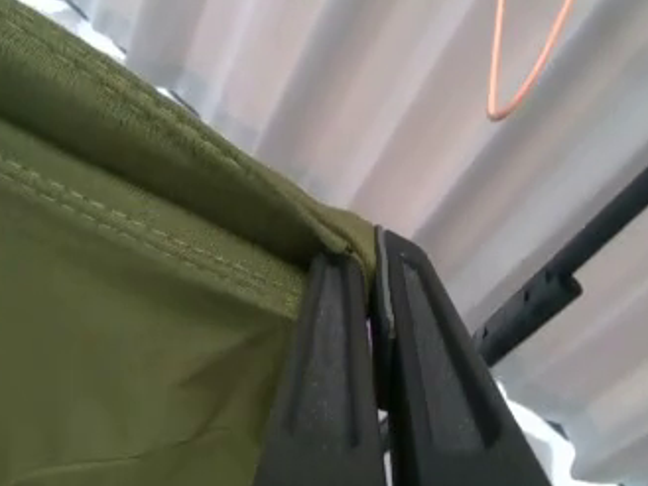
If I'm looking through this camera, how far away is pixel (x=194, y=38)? 1547 millimeters
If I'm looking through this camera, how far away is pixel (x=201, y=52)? 1545 millimeters
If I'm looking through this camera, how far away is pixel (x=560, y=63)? 1057 millimeters
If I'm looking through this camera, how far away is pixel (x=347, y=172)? 1431 millimeters
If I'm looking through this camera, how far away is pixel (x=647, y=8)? 983 millimeters
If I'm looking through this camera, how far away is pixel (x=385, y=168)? 1371 millimeters
